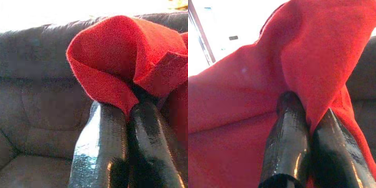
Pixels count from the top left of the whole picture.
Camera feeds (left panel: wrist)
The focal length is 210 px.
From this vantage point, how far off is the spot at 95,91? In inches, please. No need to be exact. Somewhere near 3 inches.
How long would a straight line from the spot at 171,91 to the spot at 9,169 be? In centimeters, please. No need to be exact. Approximately 90 centimeters.
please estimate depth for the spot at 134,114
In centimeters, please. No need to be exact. It's roughly 7 centimeters from the lens.
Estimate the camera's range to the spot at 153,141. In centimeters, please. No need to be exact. The spot at 153,141 sits about 6 centimeters away.
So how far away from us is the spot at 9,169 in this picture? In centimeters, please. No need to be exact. The depth is 85 centimeters.
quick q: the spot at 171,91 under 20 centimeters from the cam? yes
